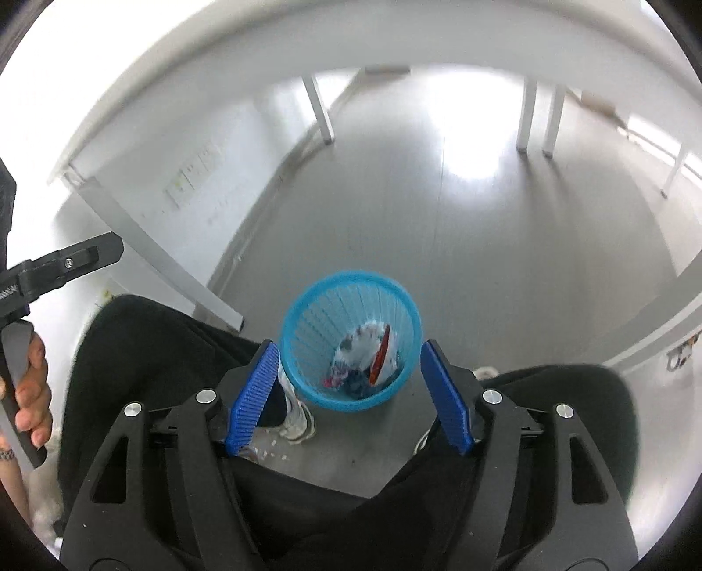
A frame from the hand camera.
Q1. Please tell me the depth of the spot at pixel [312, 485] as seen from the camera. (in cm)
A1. about 26 cm

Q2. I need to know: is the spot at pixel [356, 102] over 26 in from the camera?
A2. yes

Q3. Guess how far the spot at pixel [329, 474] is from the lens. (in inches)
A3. about 22 in

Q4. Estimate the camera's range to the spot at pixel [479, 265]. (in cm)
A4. about 77 cm

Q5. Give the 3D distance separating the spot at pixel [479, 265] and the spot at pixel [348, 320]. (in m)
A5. about 0.44 m

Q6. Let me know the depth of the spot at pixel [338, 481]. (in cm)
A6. about 54 cm

